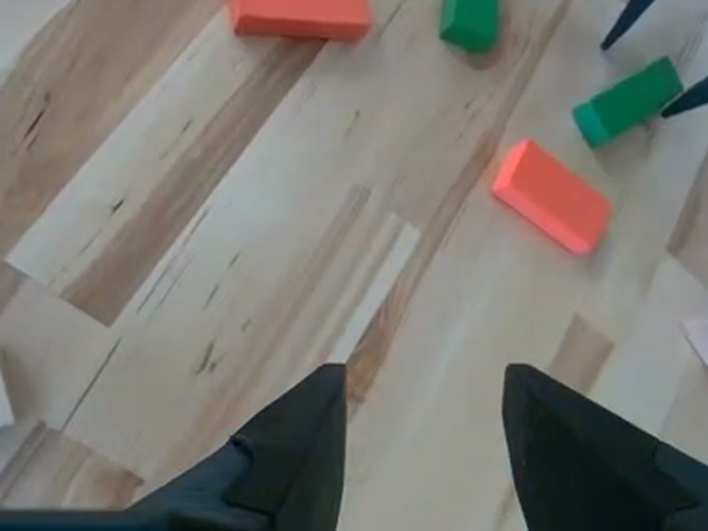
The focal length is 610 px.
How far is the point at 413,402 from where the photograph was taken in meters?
0.28

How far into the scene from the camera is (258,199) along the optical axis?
0.26 m

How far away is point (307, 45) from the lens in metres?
0.29

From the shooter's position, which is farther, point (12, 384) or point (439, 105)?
point (439, 105)

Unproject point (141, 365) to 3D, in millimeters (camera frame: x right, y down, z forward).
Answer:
(-82, 39, 236)

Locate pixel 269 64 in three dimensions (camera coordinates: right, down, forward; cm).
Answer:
(-3.7, -9.0, 27.7)

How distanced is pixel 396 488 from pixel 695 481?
21.5 cm

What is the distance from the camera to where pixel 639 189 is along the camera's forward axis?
0.35 metres

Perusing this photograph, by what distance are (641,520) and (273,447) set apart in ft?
0.14

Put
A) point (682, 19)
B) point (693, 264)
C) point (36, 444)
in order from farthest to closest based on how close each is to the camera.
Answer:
1. point (682, 19)
2. point (693, 264)
3. point (36, 444)

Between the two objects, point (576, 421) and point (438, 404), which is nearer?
point (576, 421)

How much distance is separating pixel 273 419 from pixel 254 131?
0.679 feet

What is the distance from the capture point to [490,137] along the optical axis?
316mm

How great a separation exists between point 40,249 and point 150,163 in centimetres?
5.3

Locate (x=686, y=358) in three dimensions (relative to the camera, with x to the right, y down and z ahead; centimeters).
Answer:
(19.4, 5.4, 34.1)

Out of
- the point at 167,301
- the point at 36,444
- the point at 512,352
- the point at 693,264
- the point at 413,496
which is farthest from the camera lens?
the point at 693,264

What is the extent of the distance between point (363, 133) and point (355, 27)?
0.05m

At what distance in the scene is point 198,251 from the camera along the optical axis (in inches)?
9.90

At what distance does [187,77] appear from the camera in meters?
0.26

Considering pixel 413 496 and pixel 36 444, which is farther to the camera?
pixel 413 496

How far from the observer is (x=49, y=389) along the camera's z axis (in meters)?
0.22

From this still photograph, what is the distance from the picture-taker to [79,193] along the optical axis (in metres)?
0.24

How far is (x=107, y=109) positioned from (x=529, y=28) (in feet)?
0.74
